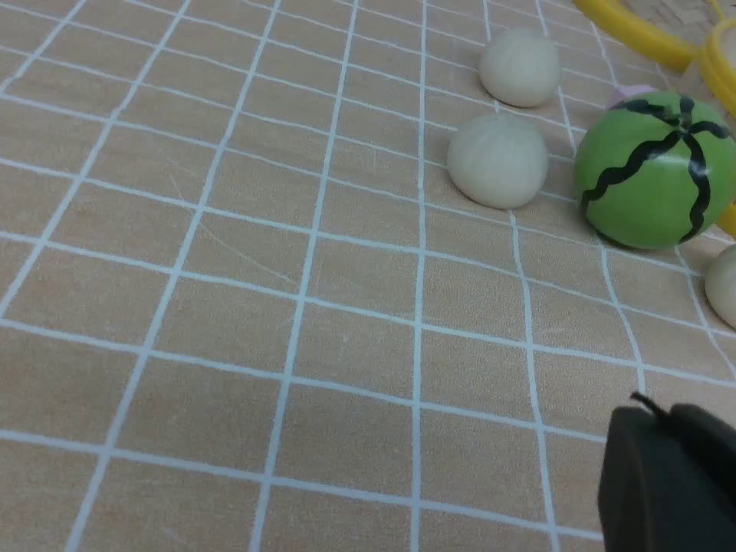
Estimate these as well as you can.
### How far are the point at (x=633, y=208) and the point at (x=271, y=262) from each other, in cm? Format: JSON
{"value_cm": 17.1}

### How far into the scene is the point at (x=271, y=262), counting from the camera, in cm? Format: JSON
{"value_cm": 28.4}

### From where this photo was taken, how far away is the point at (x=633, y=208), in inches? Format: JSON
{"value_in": 12.7}

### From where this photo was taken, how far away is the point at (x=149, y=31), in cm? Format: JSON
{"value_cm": 38.3}

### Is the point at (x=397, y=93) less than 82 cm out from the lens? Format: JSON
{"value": true}

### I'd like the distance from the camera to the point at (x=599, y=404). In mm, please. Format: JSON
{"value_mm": 275}

